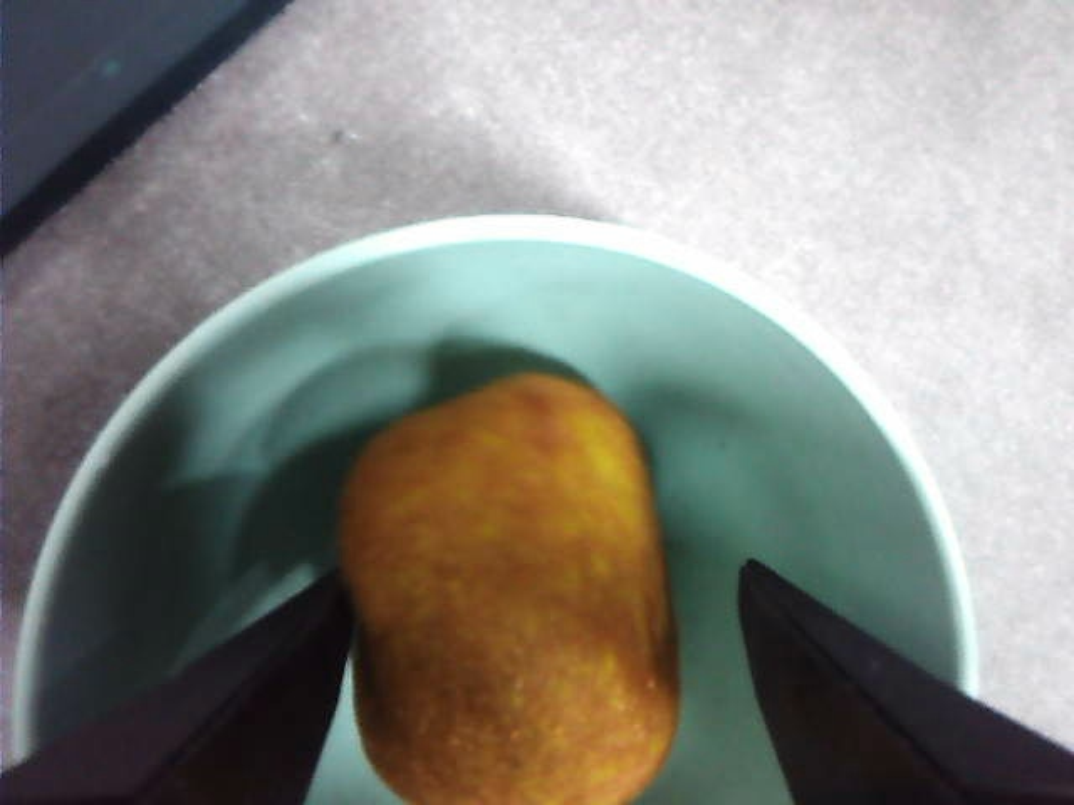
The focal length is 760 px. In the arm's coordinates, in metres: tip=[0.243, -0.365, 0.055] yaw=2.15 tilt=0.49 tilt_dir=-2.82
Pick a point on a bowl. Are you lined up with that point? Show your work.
Bowl: at (195, 519)
Going straight down, the gripper lands at: (555, 586)
Offset right in the image: about -0.057 m
Offset up in the image: about 0.012 m
Image right, in the arm's axes = (cos(yaw), sin(yaw)) = (cos(2.15), sin(2.15)) = (-0.547, 0.837)
Image up, in the arm's axes = (-sin(yaw), cos(yaw)) = (-0.837, -0.547)
Move = offset right * image right + offset up * image up = -0.057 * (-0.547, 0.837) + 0.012 * (-0.837, -0.547) = (0.021, -0.054) m
Target = tip + move = (0.243, -0.365) + (0.021, -0.054) = (0.264, -0.419) m
Distance to move = sqrt(0.021^2 + (-0.054)^2) = 0.058 m
Lined up (within 0.02 m)? 0.058 >= 0.02, so no
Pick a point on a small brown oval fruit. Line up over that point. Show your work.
Small brown oval fruit: at (516, 669)
Going straight down, the gripper lands at: (555, 586)
Offset right in the image: about -0.009 m
Offset up in the image: about -0.008 m
Image right, in the arm's axes = (cos(yaw), sin(yaw)) = (cos(2.15), sin(2.15)) = (-0.547, 0.837)
Image up, in the arm's axes = (-sin(yaw), cos(yaw)) = (-0.837, -0.547)
Move = offset right * image right + offset up * image up = -0.009 * (-0.547, 0.837) + (-0.008) * (-0.837, -0.547) = (0.012, -0.003) m
Target = tip + move = (0.243, -0.365) + (0.012, -0.003) = (0.255, -0.368) m
Distance to move = sqrt(0.012^2 + (-0.003)^2) = 0.012 m
Lined up to begin with (within 0.02 m)? 0.012 < 0.02, so yes
